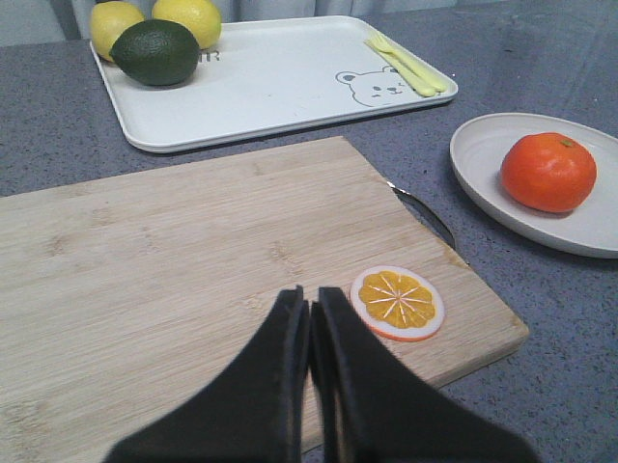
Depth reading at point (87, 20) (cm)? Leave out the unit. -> 58.6
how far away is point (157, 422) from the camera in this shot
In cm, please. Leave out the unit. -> 6.5
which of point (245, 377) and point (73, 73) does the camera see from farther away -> point (73, 73)
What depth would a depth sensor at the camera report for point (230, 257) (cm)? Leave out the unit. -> 32.1
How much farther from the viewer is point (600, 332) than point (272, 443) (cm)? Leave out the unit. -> 25.3
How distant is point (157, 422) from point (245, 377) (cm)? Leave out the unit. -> 1.7
